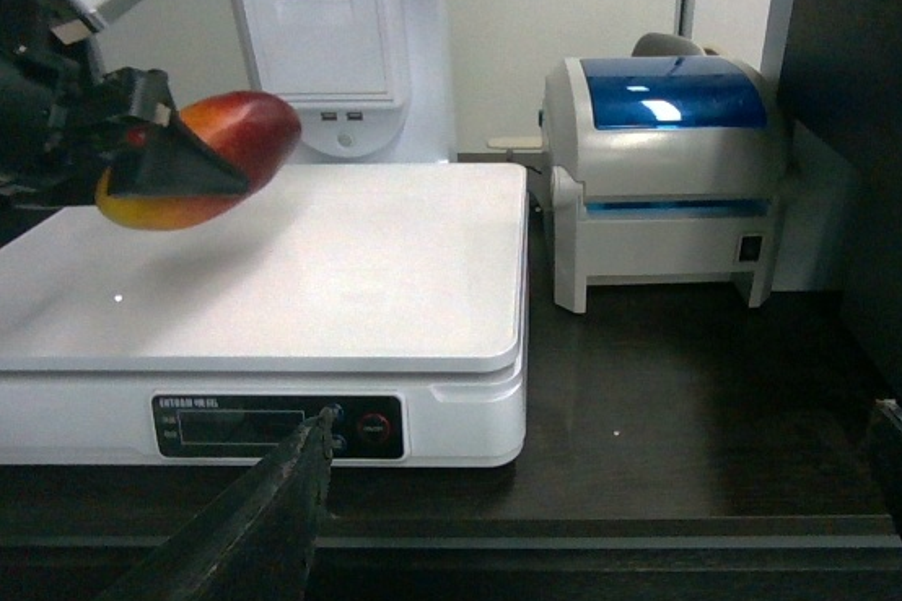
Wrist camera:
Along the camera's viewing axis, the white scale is 335 mm out.
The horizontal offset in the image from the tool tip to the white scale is 208 mm left.
